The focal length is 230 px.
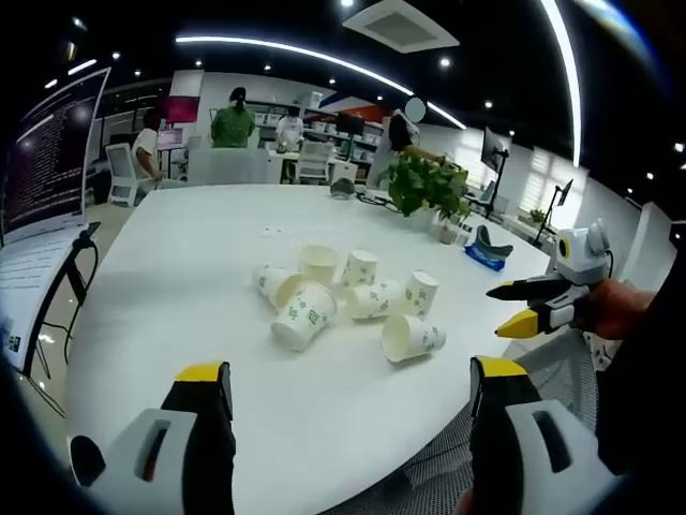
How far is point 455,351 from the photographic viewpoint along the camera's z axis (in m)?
0.35

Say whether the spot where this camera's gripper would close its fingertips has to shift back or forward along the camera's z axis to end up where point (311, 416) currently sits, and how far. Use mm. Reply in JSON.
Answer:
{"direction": "forward", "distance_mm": 94}

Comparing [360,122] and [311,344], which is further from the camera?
[360,122]

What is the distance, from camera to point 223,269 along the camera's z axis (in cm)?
42.0

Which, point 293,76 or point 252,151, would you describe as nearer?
point 252,151

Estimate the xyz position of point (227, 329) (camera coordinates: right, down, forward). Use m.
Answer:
(-0.184, 0.110, 0.299)

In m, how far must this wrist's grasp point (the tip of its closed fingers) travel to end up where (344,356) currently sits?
0.21

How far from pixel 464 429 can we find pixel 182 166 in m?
4.66

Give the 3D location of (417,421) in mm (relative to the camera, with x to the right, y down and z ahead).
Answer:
(90, 214, 230)

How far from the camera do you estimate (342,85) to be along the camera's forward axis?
4.31m

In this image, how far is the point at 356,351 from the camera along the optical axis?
1.066 ft

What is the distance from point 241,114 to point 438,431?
2.58m

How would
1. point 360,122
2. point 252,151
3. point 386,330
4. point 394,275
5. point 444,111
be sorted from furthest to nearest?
point 444,111 > point 360,122 > point 252,151 > point 394,275 > point 386,330

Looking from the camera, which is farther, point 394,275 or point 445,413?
point 394,275

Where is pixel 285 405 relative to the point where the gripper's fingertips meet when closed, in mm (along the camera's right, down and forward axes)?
(-73, 127, 99)

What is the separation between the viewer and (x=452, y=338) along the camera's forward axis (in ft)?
1.26

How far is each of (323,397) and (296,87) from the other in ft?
18.16

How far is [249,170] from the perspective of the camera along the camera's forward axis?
1033 mm

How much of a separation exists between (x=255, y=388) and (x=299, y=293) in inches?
5.88

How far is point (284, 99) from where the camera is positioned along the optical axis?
3.90 m

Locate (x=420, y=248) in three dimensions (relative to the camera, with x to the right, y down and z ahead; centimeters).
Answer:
(24.8, -3.1, 75.0)

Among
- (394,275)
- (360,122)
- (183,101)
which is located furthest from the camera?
(360,122)

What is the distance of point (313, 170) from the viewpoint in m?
2.95

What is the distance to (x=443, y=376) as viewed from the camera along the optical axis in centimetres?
30.2

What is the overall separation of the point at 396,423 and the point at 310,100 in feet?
18.07

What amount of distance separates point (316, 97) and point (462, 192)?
4.93 metres

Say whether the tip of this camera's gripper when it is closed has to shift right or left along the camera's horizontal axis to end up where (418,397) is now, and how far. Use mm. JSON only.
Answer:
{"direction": "right", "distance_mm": 102}
